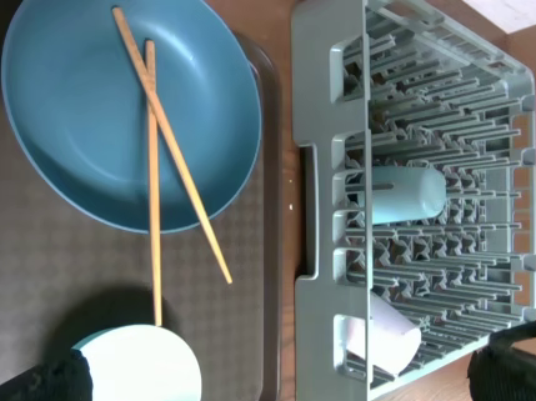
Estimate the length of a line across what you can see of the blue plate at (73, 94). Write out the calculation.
Real size: about 19.7 cm
Edges: (9, 116), (260, 116)
Apparent size = 260 - 9 = 251 px
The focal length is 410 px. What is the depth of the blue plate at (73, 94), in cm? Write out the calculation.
Depth = focal length * real size / apparent size = 410 * 19.7 / 251 = 32.2 cm
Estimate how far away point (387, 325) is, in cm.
43.6
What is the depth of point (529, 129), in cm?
71.4
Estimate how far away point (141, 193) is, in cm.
34.9
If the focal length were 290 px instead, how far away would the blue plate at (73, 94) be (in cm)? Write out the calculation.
Depth = focal length * real size / apparent size = 290 * 19.7 / 251 = 22.8 cm
